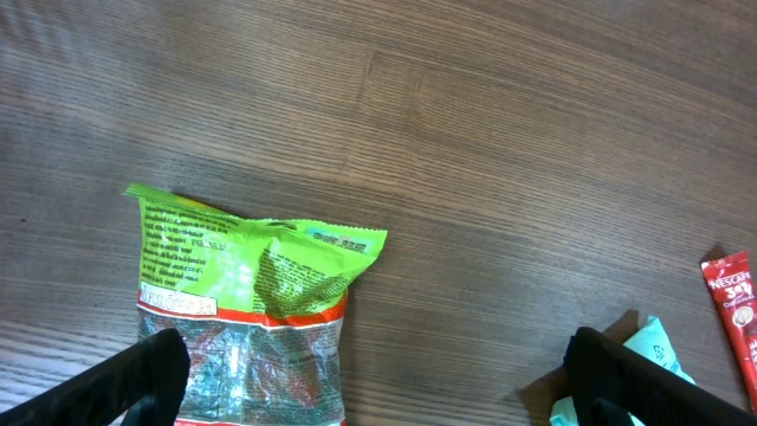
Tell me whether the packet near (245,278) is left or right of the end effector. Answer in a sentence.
That's left.
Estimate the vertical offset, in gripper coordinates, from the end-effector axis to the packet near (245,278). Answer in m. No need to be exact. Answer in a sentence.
It's 0.05 m down in the gripper's frame.
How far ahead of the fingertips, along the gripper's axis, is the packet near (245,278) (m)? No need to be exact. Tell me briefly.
0.10 m.
